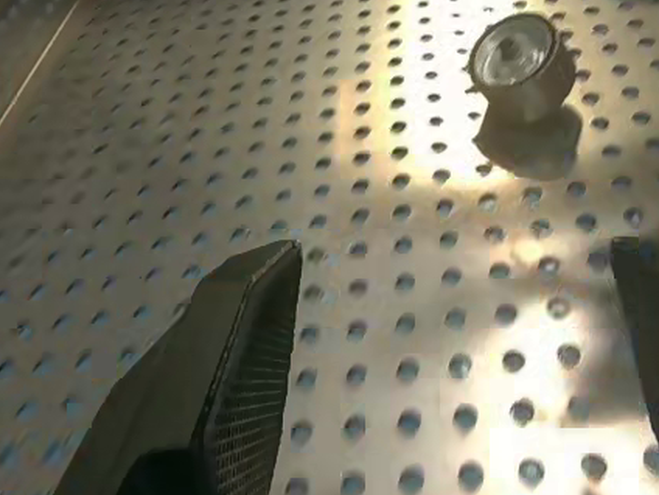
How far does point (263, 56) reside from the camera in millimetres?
294

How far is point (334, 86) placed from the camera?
0.871 ft

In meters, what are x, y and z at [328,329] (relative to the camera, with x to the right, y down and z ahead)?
(0.000, 0.025, 0.189)

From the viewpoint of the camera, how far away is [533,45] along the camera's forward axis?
0.206 metres

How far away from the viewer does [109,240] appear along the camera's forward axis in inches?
9.45

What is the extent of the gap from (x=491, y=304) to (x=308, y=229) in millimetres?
71

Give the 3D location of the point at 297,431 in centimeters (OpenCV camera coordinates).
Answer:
(-0.8, 5.1, 17.2)

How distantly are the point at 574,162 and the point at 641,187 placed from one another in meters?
0.024

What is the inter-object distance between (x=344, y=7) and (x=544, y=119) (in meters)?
0.134

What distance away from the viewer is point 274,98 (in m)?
0.270

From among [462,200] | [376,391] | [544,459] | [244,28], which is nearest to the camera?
[544,459]

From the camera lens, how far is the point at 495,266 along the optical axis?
0.188 meters

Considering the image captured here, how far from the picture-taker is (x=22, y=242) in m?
0.253

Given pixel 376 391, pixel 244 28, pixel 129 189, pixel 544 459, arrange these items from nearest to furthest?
pixel 544 459 < pixel 376 391 < pixel 129 189 < pixel 244 28

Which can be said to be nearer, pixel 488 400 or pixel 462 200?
pixel 488 400

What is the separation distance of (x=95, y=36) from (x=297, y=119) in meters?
0.162

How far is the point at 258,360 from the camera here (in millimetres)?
79

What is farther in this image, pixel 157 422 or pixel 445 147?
pixel 445 147

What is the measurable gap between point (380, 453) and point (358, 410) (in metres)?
0.014

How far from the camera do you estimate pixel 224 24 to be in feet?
1.070

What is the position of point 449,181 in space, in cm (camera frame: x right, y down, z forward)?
(4.3, -2.4, 21.4)

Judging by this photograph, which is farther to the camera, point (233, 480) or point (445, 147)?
point (445, 147)

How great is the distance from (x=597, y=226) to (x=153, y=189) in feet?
0.559
